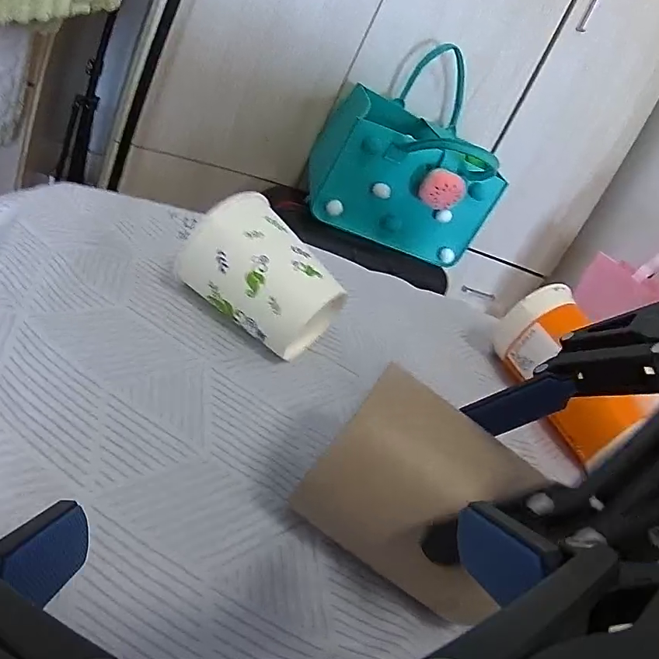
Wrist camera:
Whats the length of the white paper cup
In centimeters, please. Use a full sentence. From one end to the other, the white paper cup is roughly 9.7 centimetres.
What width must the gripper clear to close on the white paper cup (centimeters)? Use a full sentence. For the white paper cup, the width is 5.8 centimetres.
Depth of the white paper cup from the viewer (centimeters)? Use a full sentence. Judging by eye, the white paper cup is 30.2 centimetres from the camera.
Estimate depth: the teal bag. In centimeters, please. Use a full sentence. The distance from the camera to the teal bag is 84.8 centimetres.
